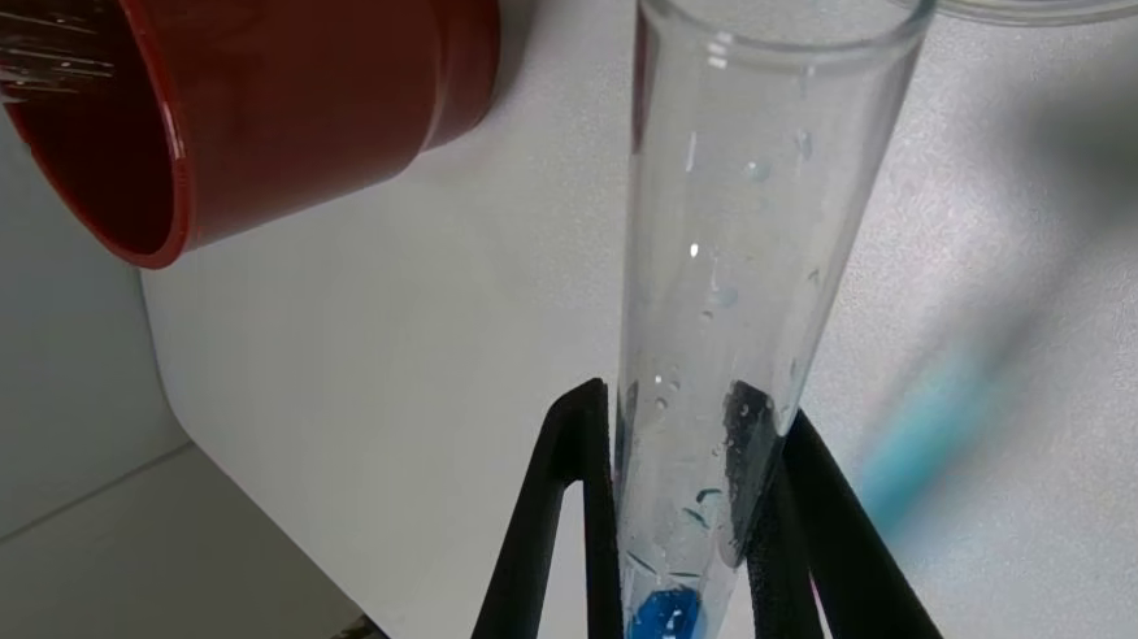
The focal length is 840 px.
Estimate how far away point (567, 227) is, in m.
0.224
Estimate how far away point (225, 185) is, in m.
0.164
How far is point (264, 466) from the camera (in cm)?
44.6
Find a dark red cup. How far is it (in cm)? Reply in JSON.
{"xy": [292, 78], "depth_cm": 16.4}
